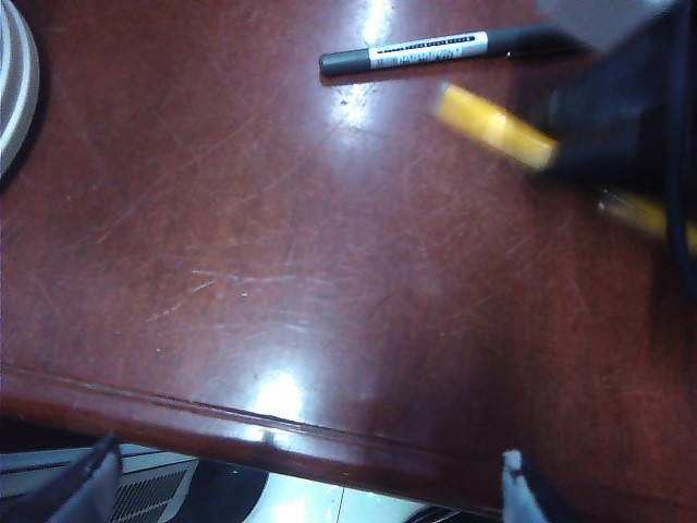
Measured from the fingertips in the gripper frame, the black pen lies nine centimetres to the right, six centimetres up and nineteen centimetres forward.
